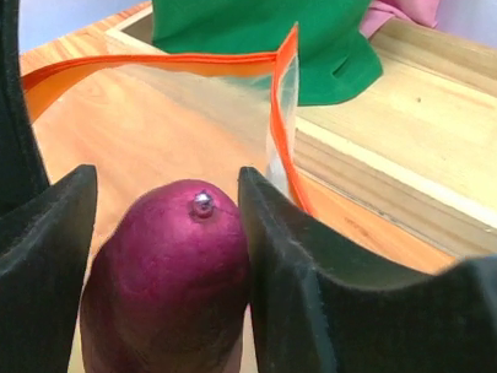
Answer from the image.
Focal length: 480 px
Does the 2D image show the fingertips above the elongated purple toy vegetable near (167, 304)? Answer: Yes.
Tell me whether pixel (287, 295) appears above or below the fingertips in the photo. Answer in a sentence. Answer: Pixel (287, 295) appears below the fingertips in the photo.
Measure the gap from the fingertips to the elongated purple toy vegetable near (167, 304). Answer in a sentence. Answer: The gap between the jaw tips and the elongated purple toy vegetable near (167, 304) is about 5.4cm.
